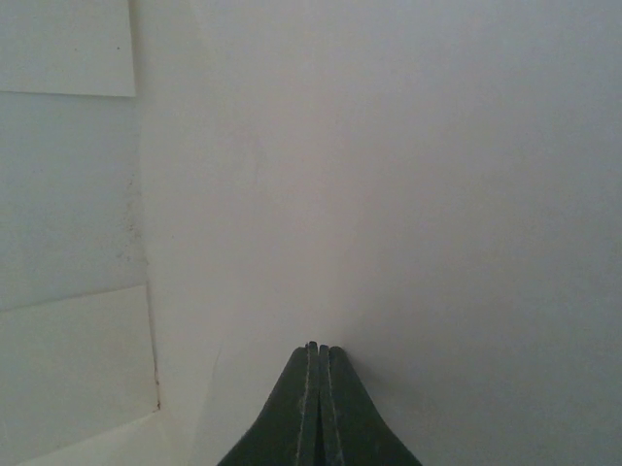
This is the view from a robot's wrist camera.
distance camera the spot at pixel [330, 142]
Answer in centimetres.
7.8 centimetres
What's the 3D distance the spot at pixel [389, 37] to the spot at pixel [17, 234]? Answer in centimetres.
16.0 centimetres
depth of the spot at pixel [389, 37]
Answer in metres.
0.065 metres
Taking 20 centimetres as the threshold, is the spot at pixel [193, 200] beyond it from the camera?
No
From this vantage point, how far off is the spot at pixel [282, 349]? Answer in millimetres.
103 millimetres
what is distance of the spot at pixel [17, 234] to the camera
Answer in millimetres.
151 millimetres
